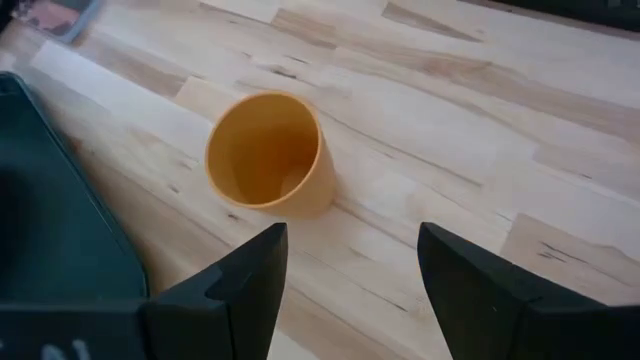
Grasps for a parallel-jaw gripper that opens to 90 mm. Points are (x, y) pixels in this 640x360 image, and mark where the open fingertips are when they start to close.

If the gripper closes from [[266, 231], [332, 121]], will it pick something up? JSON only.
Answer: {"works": true}

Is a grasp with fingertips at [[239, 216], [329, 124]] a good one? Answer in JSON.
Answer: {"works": true}

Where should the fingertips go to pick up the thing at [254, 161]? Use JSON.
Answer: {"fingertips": [[232, 208], [321, 118]]}

